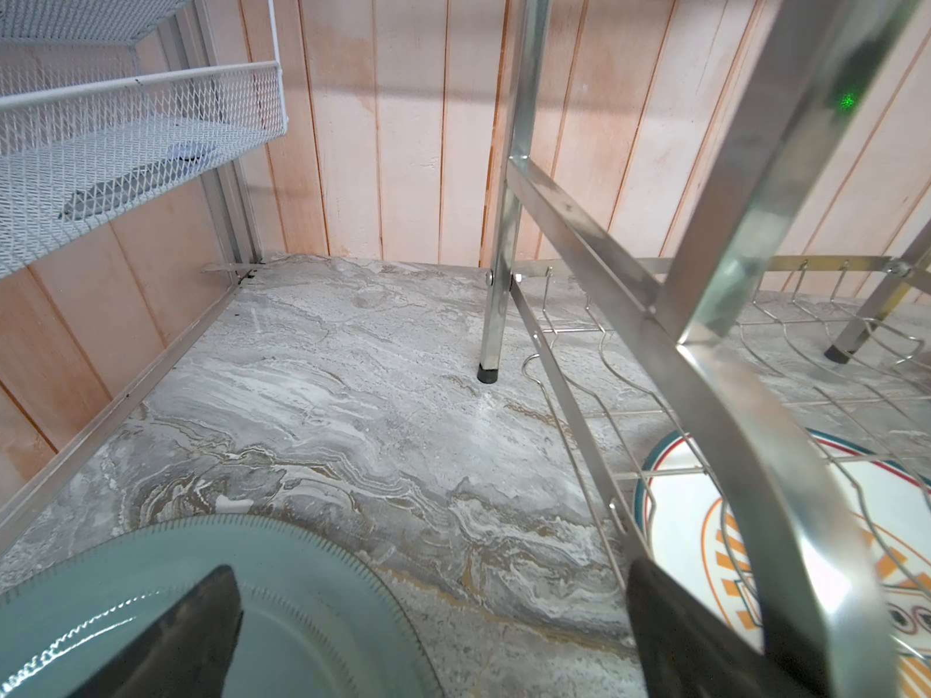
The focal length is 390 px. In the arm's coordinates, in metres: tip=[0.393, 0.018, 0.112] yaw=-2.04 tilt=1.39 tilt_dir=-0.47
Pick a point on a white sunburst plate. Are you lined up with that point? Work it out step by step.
White sunburst plate: pixel (685, 512)
Spot straight below the gripper: (429, 691)
Error right in the image ≈ 0.147 m
Error up in the image ≈ 0.084 m
Image right, in the arm's axes = (cos(yaw), sin(yaw)) = (cos(-2.04), sin(-2.04)) = (-0.452, -0.892)
Image up, in the arm's axes = (-sin(yaw), cos(yaw)) = (0.892, -0.452)
Move = error right · image right + error up · image up = 0.147 · (-0.452, -0.892) + 0.084 · (0.892, -0.452) = (0.008, -0.169) m
New position = tip + move = (0.393, 0.018) + (0.008, -0.169) = (0.401, -0.151) m
Length of the move = √(0.008² + (-0.169)²) = 0.169 m
Lined up (within 0.02 m)? 0.169 ≥ 0.02, so no
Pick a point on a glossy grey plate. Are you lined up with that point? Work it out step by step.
Glossy grey plate: pixel (329, 638)
Spot straight below the gripper: (429, 691)
Error right in the image ≈ -0.042 m
Error up in the image ≈ 0.019 m
Image right, in the arm's axes = (cos(yaw), sin(yaw)) = (cos(-2.04), sin(-2.04)) = (-0.452, -0.892)
Image up, in the arm's axes = (-sin(yaw), cos(yaw)) = (0.892, -0.452)
Move = error right · image right + error up · image up = -0.042 · (-0.452, -0.892) + 0.019 · (0.892, -0.452) = (0.036, 0.029) m
New position = tip + move = (0.393, 0.018) + (0.036, 0.029) = (0.429, 0.047) m
Length of the move = √(0.036² + 0.029²) = 0.046 m
Lined up (within 0.02 m)? 0.046 ≥ 0.02, so no
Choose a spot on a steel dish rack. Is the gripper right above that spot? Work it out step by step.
Steel dish rack: pixel (685, 355)
Spot straight below the gripper: (429, 691)
Error right in the image ≈ 0.051 m
Error up in the image ≈ 0.020 m
Image right, in the arm's axes = (cos(yaw), sin(yaw)) = (cos(-2.04), sin(-2.04)) = (-0.452, -0.892)
Image up, in the arm's axes = (-sin(yaw), cos(yaw)) = (0.892, -0.452)
Move = error right · image right + error up · image up = 0.051 · (-0.452, -0.892) + 0.020 · (0.892, -0.452) = (-0.005, -0.055) m
New position = tip + move = (0.393, 0.018) + (-0.005, -0.055) = (0.388, -0.037) m
Length of the move = √((-0.005)² + (-0.055)²) = 0.055 m
Lined up (within 0.02 m)? 0.055 ≥ 0.02, so no
